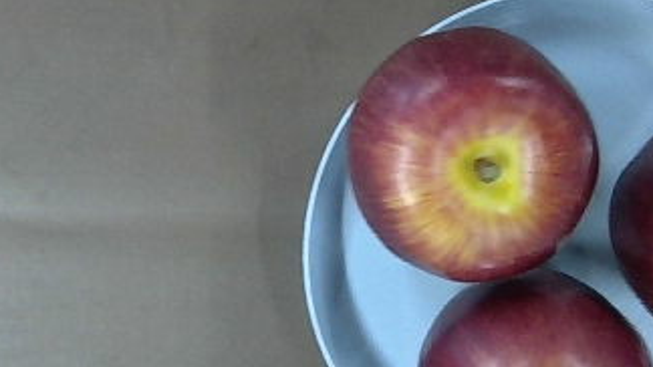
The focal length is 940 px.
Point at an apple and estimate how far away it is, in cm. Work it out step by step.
Pixel: (470, 134)
Edge pixels: (379, 65), (558, 243)
Size in the image = √((558 − 379)² + (243 − 65)²) = 252 px
Physical size ≈ 7.4 cm
Distance = focal length × physical size ÷ size in the image = 940 × 7.4 ÷ 252 = 27.6 cm
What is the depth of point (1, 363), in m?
0.346
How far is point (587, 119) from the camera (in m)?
0.271
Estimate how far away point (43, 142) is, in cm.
33.6
